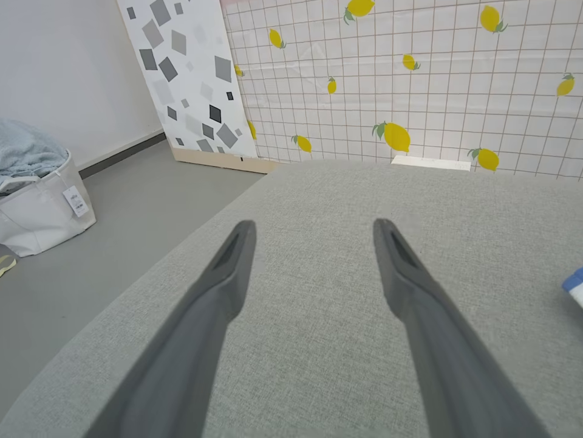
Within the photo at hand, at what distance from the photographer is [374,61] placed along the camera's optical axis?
824mm

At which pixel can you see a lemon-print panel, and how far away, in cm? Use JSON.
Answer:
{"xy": [461, 85], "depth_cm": 75.3}

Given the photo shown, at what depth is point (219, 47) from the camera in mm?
1047

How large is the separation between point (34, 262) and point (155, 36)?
0.999 metres

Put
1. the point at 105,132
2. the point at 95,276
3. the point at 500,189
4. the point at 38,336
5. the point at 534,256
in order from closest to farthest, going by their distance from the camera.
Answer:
the point at 534,256 → the point at 500,189 → the point at 38,336 → the point at 95,276 → the point at 105,132

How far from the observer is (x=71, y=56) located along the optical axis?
138.0 centimetres

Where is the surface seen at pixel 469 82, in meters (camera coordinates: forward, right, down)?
(0.738, 0.459, -0.354)

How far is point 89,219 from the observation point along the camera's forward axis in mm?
1266

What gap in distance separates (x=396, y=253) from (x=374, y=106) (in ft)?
2.942

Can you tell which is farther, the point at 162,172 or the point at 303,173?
the point at 162,172

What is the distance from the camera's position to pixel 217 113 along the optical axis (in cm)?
124.8

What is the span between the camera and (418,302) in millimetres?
88

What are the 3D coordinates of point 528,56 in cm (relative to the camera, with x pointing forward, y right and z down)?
(64.7, 55.2, -37.9)

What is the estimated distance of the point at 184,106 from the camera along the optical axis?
131.8 cm

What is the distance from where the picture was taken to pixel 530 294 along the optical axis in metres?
0.223

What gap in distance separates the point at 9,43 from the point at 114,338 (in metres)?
1.618

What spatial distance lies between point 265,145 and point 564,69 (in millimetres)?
946

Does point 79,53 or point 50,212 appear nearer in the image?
point 50,212

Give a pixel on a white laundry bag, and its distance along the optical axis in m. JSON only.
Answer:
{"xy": [30, 213], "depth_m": 1.088}
